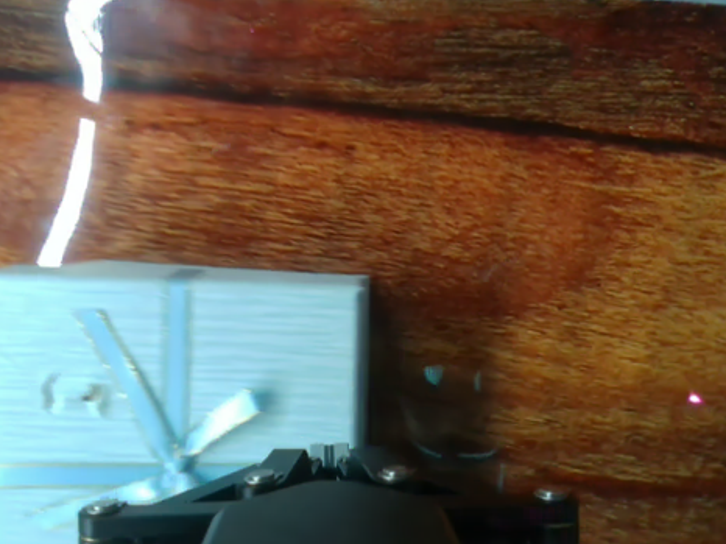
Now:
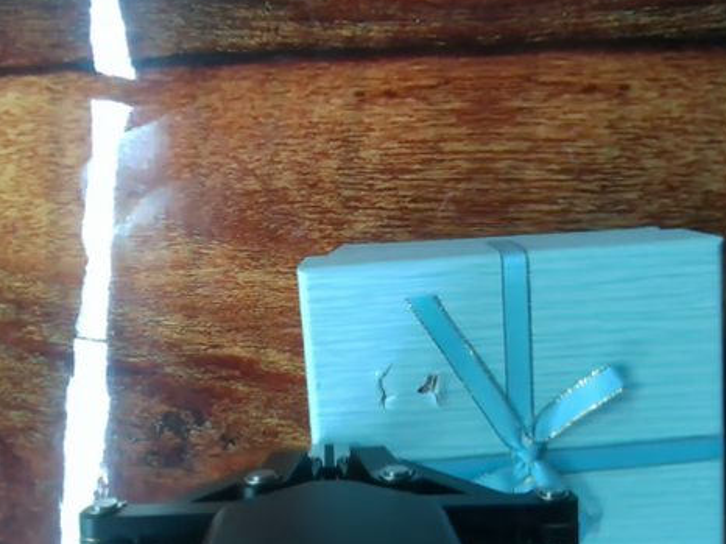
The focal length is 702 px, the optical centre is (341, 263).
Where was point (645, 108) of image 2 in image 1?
[367, 168]
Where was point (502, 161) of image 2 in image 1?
[247, 200]
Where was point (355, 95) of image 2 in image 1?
[126, 123]
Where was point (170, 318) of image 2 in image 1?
out of view
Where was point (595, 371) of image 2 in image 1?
[237, 395]
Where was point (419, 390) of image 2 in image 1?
[84, 398]
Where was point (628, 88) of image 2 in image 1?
[354, 148]
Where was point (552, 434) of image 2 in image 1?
[197, 449]
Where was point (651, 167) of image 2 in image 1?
[371, 221]
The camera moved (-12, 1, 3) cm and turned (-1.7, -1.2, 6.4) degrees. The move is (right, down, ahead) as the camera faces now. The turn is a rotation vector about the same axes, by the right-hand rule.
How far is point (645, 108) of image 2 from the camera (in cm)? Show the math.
Same point in image 1: (367, 168)
Lens distortion: small
Without the rotation = (367, 168) rotated by (1.7, 1.2, -6.4) degrees = (370, 144)
Shift in x = 370 - 645 = -275 px
Pixels from centre = 370 - 341 = 29 px
Depth = (focal length * move right - pixels from centre * move ahead) / shift = (702 * (-12) - 29 * 3) / (-275) = (-8424 - 87) / (-275) = -8511 / (-275) = 30.9 cm
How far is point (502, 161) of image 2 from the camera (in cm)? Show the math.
Same point in image 1: (247, 200)
Lens distortion: small
Without the rotation = (247, 200) rotated by (1.7, 1.2, -6.4) degrees = (254, 189)
Shift in x = 254 - 502 = -248 px
Pixels from centre = 254 - 341 = -87 px
Depth = (focal length * move right - pixels from centre * move ahead) / shift = (702 * (-12) - (-87) * 3) / (-248) = (-8424 - (-261)) / (-248) = -8163 / (-248) = 32.9 cm
